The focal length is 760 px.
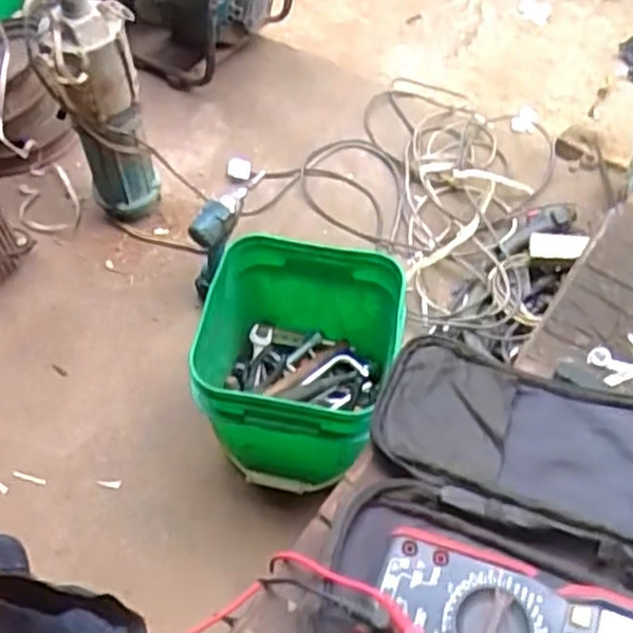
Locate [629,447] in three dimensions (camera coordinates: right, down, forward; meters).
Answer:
(0.189, 0.079, 0.469)

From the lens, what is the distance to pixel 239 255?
1134 mm

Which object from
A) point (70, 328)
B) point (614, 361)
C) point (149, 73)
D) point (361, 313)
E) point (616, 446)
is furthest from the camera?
point (149, 73)

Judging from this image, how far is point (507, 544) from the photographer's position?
457 mm

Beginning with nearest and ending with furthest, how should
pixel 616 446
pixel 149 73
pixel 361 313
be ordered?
1. pixel 616 446
2. pixel 361 313
3. pixel 149 73

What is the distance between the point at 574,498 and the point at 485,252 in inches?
37.53

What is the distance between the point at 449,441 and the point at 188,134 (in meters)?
1.228

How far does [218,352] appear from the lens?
1161mm

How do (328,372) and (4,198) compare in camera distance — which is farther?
(4,198)

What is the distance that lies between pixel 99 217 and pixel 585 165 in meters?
0.910

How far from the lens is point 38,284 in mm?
1381

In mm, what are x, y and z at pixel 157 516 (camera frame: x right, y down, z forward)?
(-253, 317, 1232)

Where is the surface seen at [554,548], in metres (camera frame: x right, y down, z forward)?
(0.137, 0.134, 0.451)

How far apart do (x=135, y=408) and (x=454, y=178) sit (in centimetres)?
71.3

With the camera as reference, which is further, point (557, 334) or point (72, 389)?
point (72, 389)

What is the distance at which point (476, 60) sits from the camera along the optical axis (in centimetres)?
171.1

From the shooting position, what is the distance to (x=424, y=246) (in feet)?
4.672

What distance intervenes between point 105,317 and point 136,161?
0.939 feet

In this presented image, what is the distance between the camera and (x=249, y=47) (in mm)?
1554

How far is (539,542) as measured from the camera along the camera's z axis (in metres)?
0.453

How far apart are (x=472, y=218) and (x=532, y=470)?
38.84 inches

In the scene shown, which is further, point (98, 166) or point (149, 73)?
point (149, 73)

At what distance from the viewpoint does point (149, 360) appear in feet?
4.400
